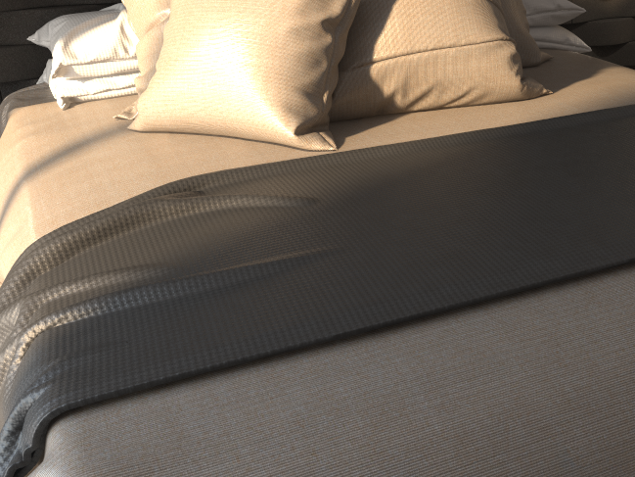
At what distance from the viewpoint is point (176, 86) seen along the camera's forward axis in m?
1.87

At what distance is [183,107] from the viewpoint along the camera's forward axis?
1.88 meters

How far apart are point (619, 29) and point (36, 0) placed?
6.89 ft

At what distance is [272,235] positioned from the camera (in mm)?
1349

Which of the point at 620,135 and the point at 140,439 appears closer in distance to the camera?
the point at 140,439

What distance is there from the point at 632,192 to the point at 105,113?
4.45 feet

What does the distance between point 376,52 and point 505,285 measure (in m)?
0.92

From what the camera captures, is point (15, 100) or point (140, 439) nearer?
point (140, 439)

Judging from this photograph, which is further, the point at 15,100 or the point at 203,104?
the point at 15,100

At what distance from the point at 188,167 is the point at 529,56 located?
1.12 metres

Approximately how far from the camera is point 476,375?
1.03 m

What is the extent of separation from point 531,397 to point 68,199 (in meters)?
1.05

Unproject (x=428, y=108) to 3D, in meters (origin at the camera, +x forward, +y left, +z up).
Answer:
(2.02, -0.26, 0.31)

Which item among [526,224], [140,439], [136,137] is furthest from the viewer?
[136,137]

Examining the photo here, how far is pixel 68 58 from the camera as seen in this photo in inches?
89.9

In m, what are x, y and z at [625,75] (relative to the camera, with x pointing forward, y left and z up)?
(2.28, -0.84, 0.45)

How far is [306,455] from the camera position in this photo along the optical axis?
0.96 m

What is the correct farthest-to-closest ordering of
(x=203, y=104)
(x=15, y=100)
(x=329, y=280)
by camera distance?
(x=15, y=100), (x=203, y=104), (x=329, y=280)

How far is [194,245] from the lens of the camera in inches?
53.3

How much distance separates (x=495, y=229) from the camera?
1.30 metres

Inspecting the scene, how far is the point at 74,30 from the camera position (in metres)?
2.34

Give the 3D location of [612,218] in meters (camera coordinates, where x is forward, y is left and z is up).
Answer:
(1.31, -0.46, 0.03)

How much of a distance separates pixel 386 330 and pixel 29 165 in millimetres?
1176
